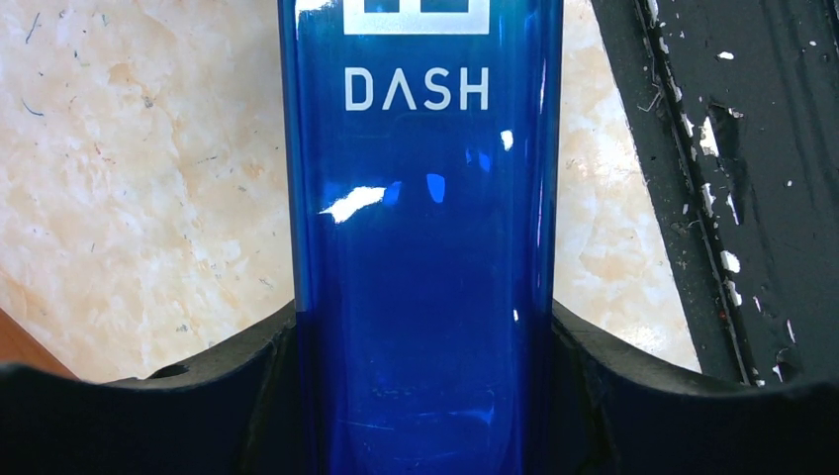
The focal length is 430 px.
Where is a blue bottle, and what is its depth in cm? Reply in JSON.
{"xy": [420, 78], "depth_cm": 8.6}
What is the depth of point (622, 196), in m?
0.213
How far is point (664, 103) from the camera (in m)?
0.203
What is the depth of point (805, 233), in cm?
19.3
